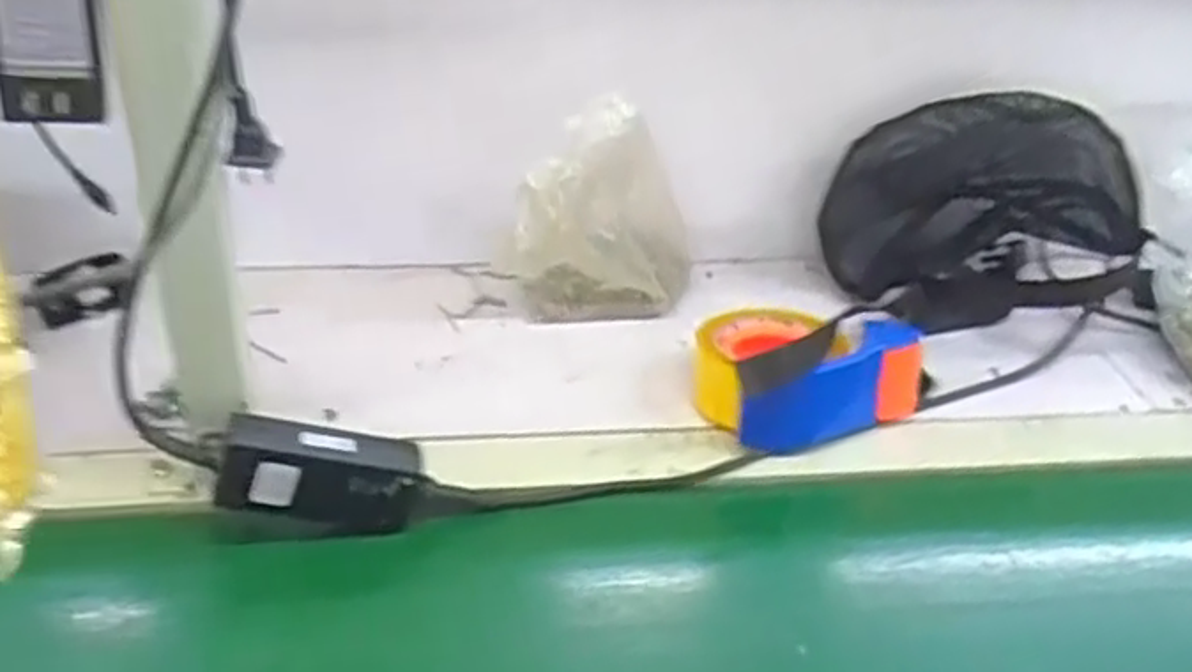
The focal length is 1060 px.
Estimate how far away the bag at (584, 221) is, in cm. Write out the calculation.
Edges: (604, 96), (603, 319)
Real size ≈ 17.2 cm
Size in the image = √((604 − 603)² + (319 − 96)²) = 223 px
Distance from the camera = focal length × real size ÷ size in the image = 1060 × 17.2 ÷ 223 = 81.8 cm
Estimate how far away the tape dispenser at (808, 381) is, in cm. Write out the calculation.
Edges: (695, 381), (923, 381)
Real size ≈ 16.1 cm
Size in the image = 923 − 695 = 228 px
Distance from the camera = focal length × real size ÷ size in the image = 1060 × 16.1 ÷ 228 = 74.9 cm
